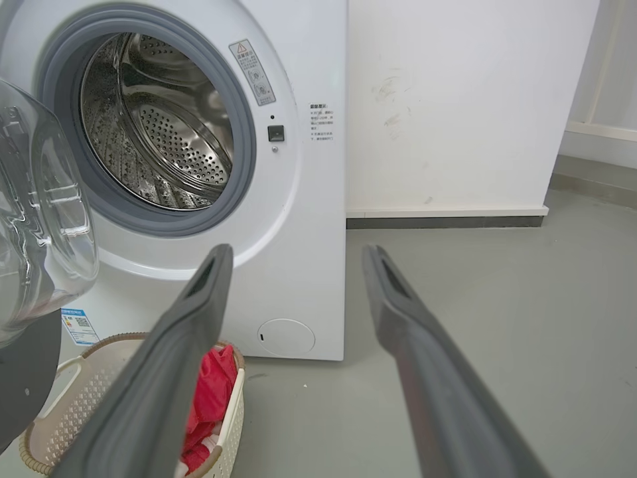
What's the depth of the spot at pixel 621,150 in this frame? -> 141.0 cm
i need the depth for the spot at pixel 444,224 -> 117.9 cm
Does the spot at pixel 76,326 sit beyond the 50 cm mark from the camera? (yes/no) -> Yes
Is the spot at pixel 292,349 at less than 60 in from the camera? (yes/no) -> Yes
